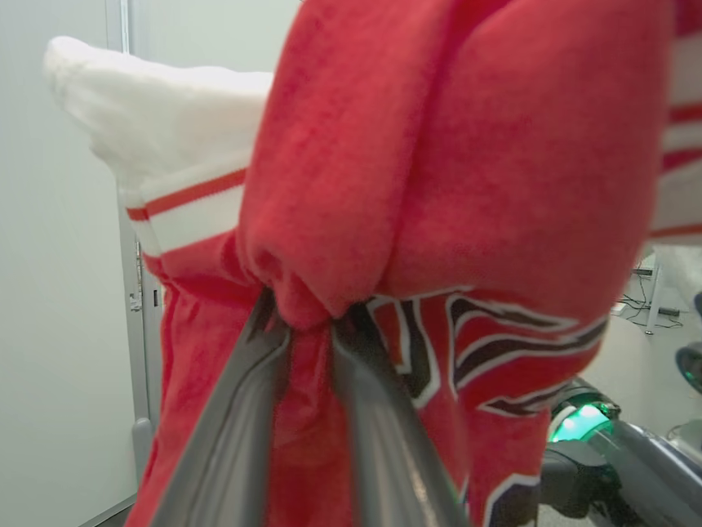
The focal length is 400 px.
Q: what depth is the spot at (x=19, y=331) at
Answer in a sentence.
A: Looking through the camera, the spot at (x=19, y=331) is about 55.8 centimeters away.
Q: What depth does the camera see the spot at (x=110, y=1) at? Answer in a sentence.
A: From the lens, the spot at (x=110, y=1) is about 63.2 centimeters away.
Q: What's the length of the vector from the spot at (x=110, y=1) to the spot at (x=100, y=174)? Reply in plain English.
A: Straight-line distance, the spot at (x=110, y=1) to the spot at (x=100, y=174): 30.4 centimeters.
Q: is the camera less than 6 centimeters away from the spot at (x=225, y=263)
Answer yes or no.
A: no
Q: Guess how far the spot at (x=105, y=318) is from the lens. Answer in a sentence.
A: The distance from the camera to the spot at (x=105, y=318) comes out to 68.1 centimeters.
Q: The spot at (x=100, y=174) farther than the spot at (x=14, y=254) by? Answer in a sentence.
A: The depth gap between the spot at (x=14, y=254) and the farther spot at (x=100, y=174) is 10.7 centimeters.
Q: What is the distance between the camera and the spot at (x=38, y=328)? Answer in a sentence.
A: From where the picture was taken, the spot at (x=38, y=328) is about 58.4 centimeters away.
